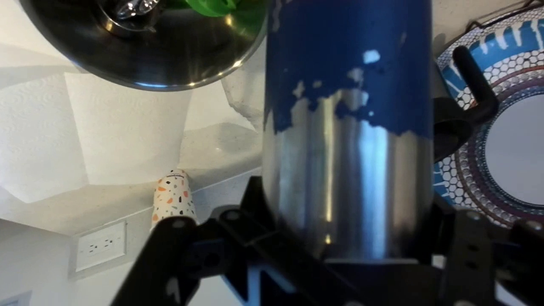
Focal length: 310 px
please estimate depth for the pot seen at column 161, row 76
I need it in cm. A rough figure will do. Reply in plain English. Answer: Relative to the camera, the pot seen at column 161, row 76 sits at a depth of 29 centimeters.
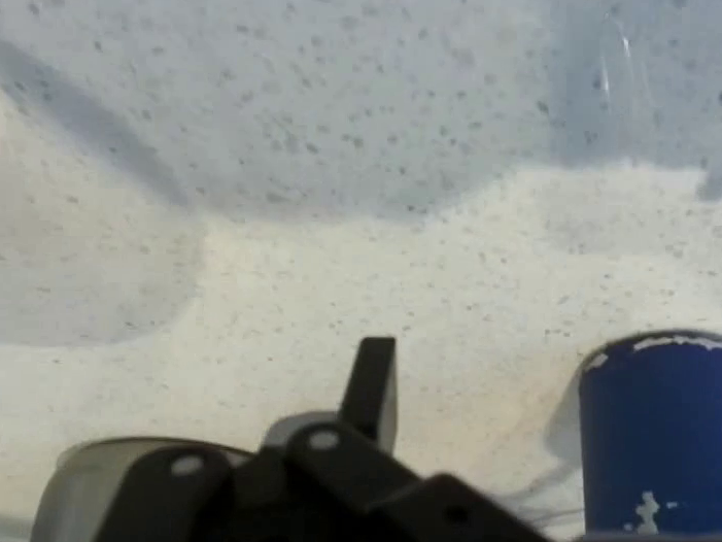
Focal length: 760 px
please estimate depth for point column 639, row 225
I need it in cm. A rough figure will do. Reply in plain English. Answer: Relative to the camera, point column 639, row 225 sits at a depth of 23 centimeters.
